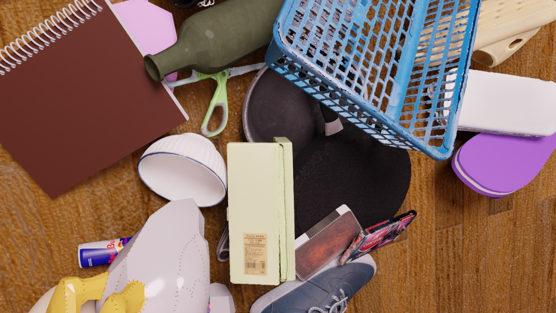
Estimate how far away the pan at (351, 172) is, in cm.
58.5
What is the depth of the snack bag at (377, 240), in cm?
64.7
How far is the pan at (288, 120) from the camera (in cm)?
58.6
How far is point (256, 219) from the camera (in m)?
0.493
